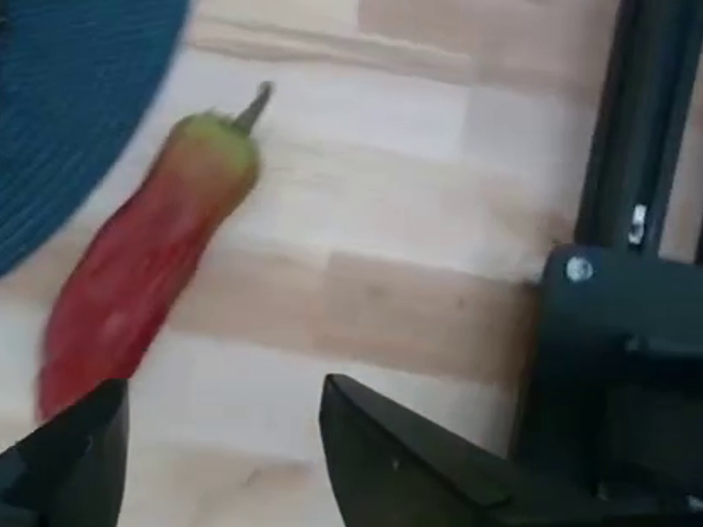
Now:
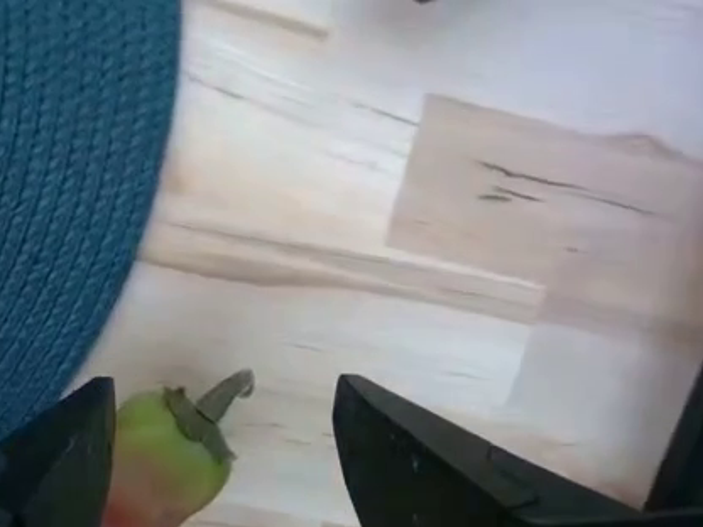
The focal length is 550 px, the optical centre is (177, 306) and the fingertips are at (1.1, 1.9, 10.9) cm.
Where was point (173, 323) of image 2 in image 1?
[207, 91]
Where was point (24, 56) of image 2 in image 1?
out of view
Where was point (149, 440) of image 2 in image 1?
[202, 133]
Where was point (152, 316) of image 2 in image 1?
[189, 85]
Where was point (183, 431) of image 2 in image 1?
[223, 135]
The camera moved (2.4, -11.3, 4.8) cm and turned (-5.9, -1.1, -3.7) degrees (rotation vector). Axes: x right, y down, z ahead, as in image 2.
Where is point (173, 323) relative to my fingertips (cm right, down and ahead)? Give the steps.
Match in image 1: (207, 91)
Lens distortion: small
Without the rotation = (207, 91) rotated by (5.9, 1.1, 3.7) degrees = (236, 25)
Parallax in y = 25 − 323 = -298 px
Pixels from centre = 25 − 306 = -281 px
Depth = (focal length × move down − pixels from centre × move ahead) ÷ parallax = (550 × (-11.3) − (-281) × 4.8) ÷ (-298) = (-6215 − (-1348.8)) ÷ (-298) = -4866.2 ÷ (-298) = 16.3 cm
Right of the camera = (x − centre x) × depth ÷ focal length = (173 − 177) × 16.3 ÷ 550 = -0.1 cm
Down from the camera = (y − centre y) × depth ÷ focal length = (323 − 306) × 16.3 ÷ 550 = 0.5 cm
From the fingertips = (right, down, depth) − fingertips = (-0.1, 0.5, 16.3) − (1.1, 1.9, 10.9) = (-1.2, -1.4, 5.4) cm
If I closed now, would that point be between the fingertips? no
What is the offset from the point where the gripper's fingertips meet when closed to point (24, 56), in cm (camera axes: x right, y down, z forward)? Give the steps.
Match in image 1: out of view, so can't triangulate
Depth ≈ 14.7 cm
Right of the camera = (x − centre x) × depth ÷ focal length = (24 − 177) × 14.7 ÷ 550 = -4.1 cm
Down from the camera = (y − centre y) × depth ÷ focal length = (56 − 306) × 14.7 ÷ 550 = -6.7 cm
From the fingertips = (right, down, depth) − fingertips = (-4.1, -6.7, 14.7) − (1.1, 1.9, 10.9) = (-5.2, -8.6, 3.8) cm
If I closed now, would that point be between the fingertips? no
